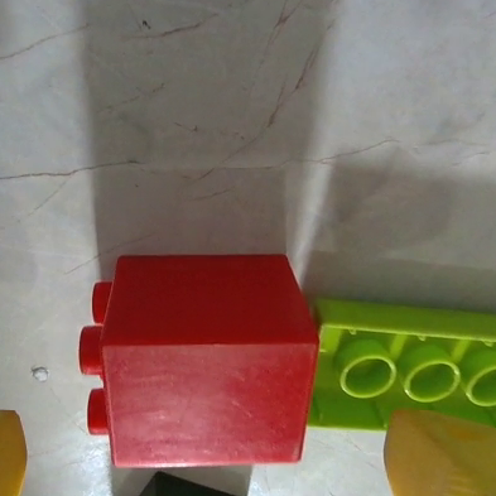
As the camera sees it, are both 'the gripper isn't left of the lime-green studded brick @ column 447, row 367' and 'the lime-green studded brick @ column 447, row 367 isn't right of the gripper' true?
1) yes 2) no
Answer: 2
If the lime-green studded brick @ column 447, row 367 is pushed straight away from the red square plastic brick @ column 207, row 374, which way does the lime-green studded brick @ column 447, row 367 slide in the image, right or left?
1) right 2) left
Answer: 1
